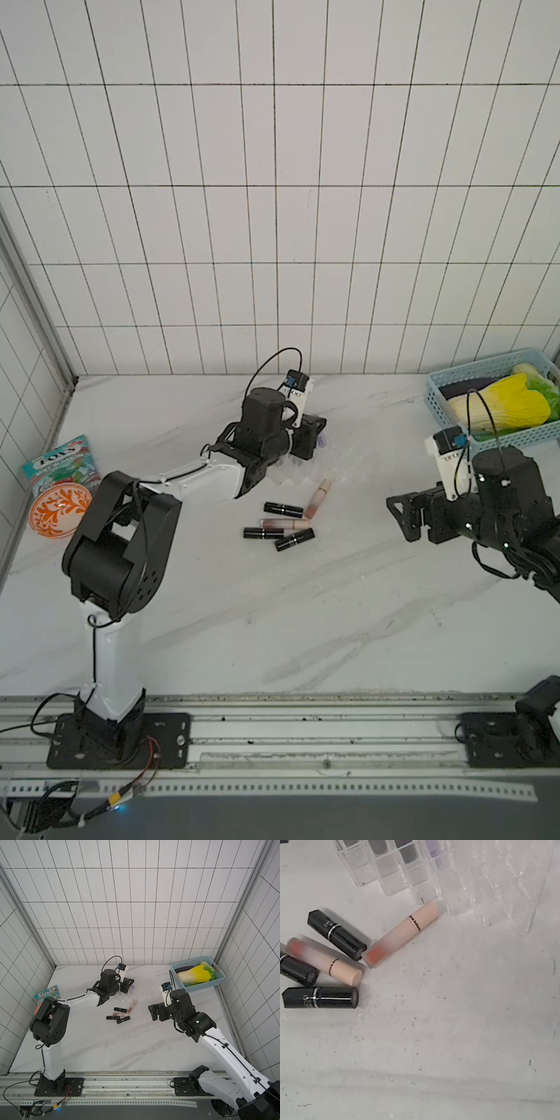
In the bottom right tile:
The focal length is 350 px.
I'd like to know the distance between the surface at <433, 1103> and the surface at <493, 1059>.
0.063m
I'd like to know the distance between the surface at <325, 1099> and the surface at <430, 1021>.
0.117m
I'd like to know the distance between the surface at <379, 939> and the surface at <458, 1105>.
0.173m
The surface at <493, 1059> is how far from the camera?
0.325m
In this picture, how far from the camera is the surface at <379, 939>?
0.383m
